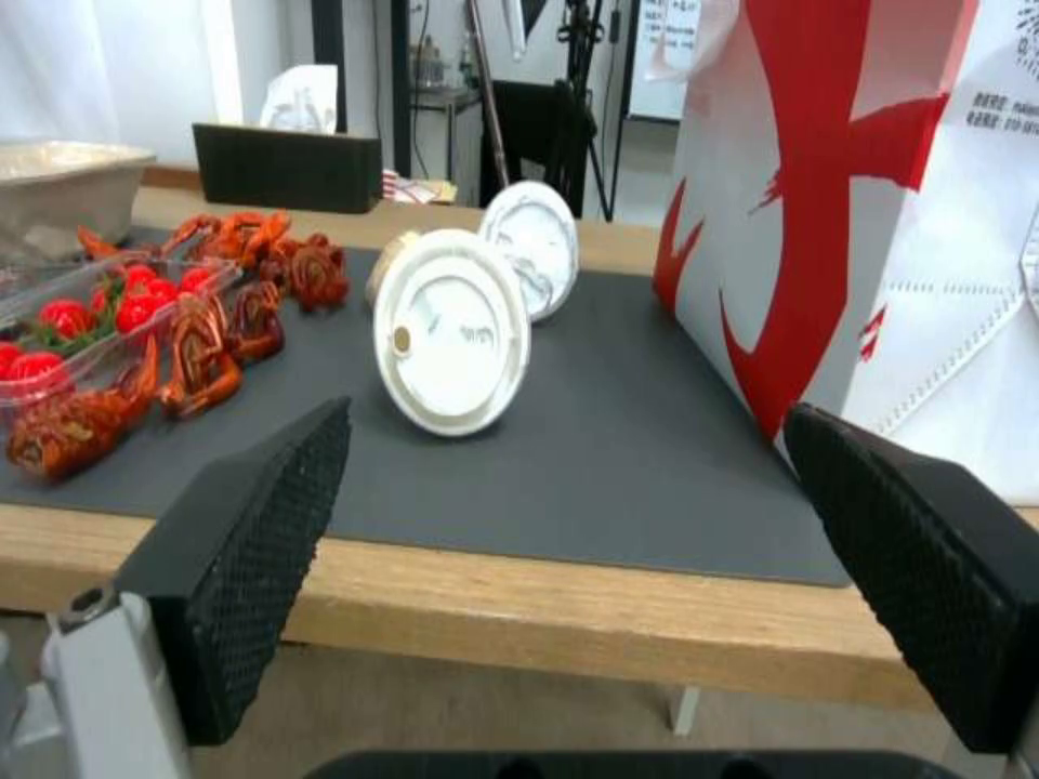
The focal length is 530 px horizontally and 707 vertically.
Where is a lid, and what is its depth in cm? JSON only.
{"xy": [452, 326], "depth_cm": 29.0}
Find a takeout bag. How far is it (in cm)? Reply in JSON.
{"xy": [850, 236], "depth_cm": 24.9}
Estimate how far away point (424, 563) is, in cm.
23.1
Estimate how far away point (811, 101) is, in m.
0.271
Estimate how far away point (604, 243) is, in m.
0.691
